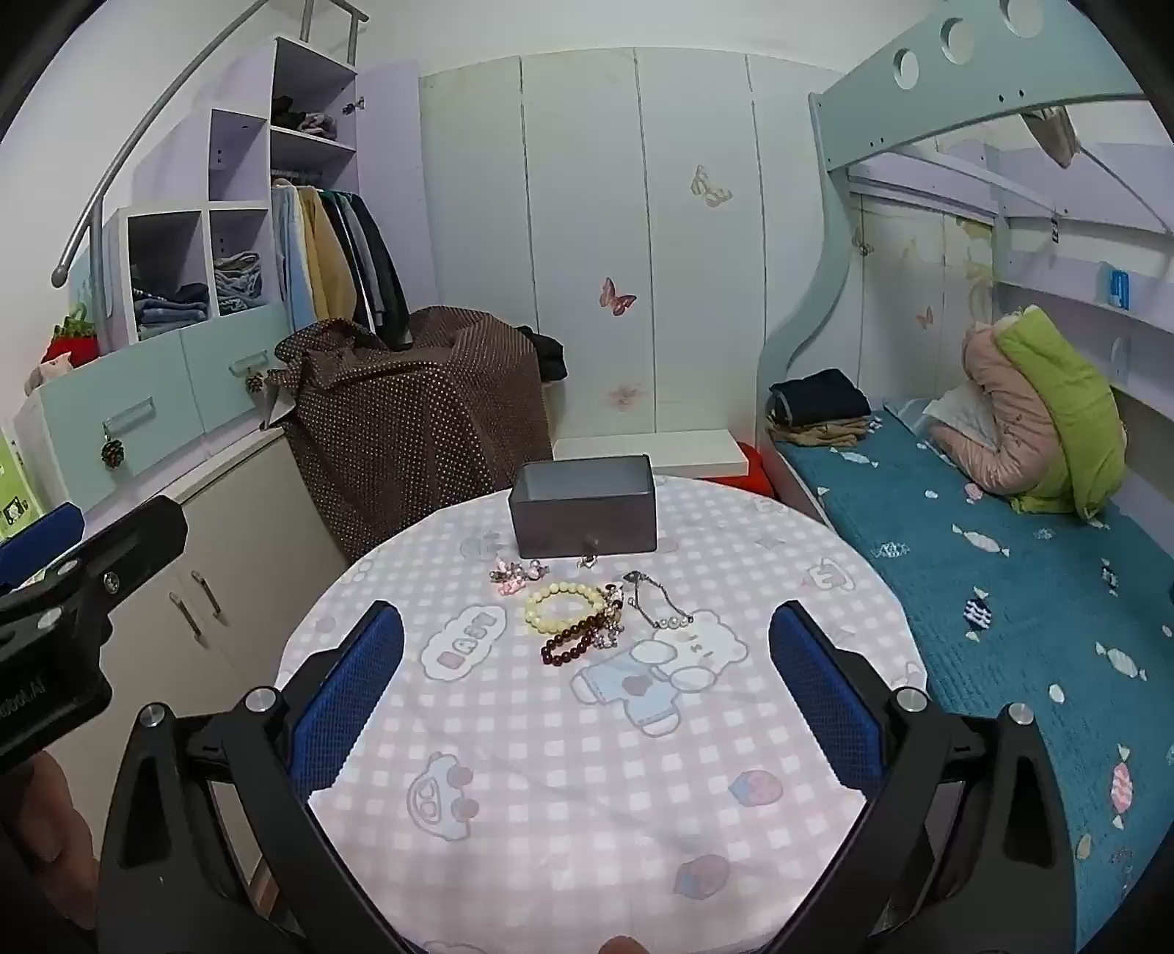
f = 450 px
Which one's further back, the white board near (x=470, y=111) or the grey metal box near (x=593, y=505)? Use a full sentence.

Depth comparison of the white board near (x=470, y=111) and the grey metal box near (x=593, y=505): the farther is the white board.

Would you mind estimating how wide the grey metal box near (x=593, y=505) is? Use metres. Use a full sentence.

The true width of the grey metal box near (x=593, y=505) is 0.139 m.

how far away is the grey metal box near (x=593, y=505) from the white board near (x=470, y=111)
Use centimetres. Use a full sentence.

Measured point to point, the white board near (x=470, y=111) and the grey metal box near (x=593, y=505) are 154.3 cm apart.

